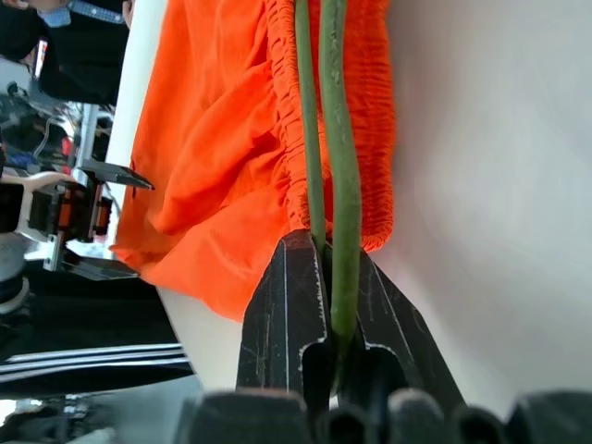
Is the surface at x=50, y=232 farther from the camera than the surface at x=492, y=376, or is it the other way around?
the surface at x=50, y=232
how far away is the surface at x=458, y=202 from the surface at x=413, y=228
16 mm
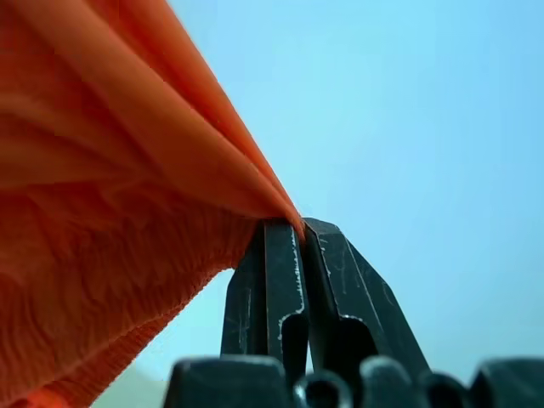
Is the surface at x=297, y=277 farther from the camera than the shorts at pixel x=110, y=212, or is it the other way around?
the shorts at pixel x=110, y=212
how far away is the surface at x=74, y=301 from the shorts at pixel x=110, y=212
33 mm
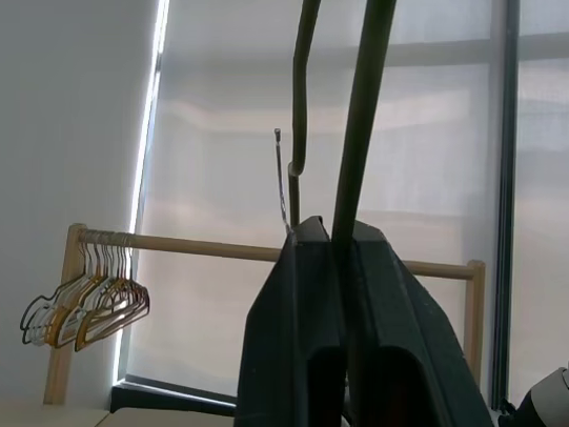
how far away is the surface at x=370, y=297 from the surface at x=339, y=227
17 mm
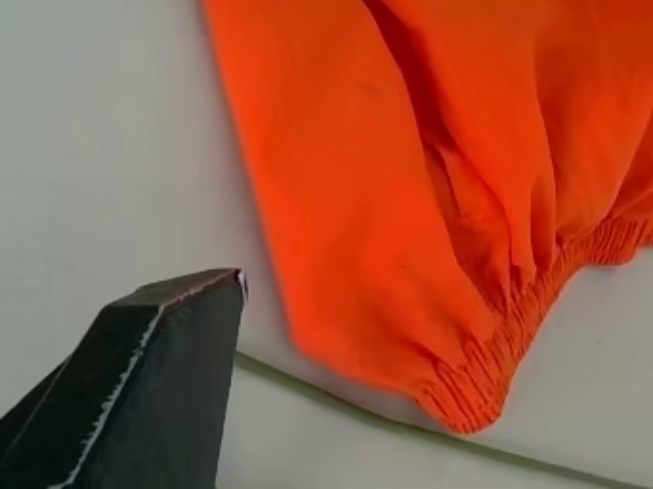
how far away is the surface at x=598, y=100 from the bright orange fabric shorts at pixel x=489, y=58
39 mm
